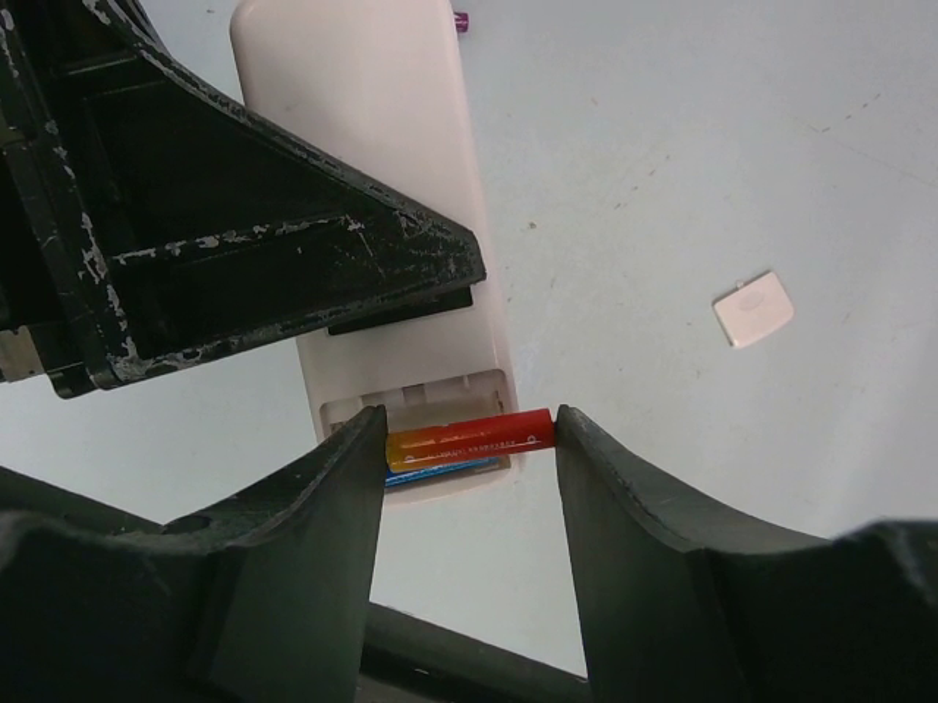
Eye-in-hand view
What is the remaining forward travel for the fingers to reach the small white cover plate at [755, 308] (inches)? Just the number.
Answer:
7.0
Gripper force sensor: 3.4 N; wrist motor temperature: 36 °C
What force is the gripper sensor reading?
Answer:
The gripper force sensor reads 3.4 N.
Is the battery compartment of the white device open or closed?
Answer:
The battery compartment is open.
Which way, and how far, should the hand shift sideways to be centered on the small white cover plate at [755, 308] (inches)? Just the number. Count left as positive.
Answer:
-7.3
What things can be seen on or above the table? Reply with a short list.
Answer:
white device, batteries, small cover, black robot gripper
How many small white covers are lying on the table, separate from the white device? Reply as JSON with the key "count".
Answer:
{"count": 1}
